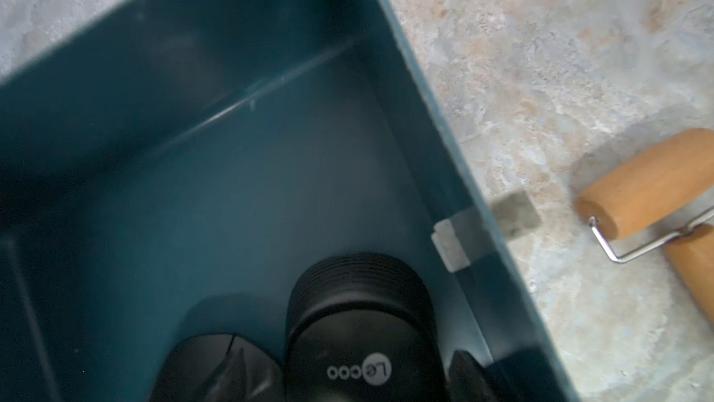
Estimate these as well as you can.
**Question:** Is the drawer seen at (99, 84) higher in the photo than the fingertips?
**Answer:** Yes.

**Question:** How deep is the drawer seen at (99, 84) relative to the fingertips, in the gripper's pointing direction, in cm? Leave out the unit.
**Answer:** 4.8

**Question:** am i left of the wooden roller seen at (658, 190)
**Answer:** Yes.

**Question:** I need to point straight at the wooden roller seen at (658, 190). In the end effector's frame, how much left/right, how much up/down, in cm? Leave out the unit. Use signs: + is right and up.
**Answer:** 14.7, 3.3

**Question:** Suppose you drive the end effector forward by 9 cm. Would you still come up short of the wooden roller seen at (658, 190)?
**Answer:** No.

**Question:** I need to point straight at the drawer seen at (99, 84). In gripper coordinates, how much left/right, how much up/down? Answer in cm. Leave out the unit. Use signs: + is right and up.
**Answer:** -9.5, 7.9

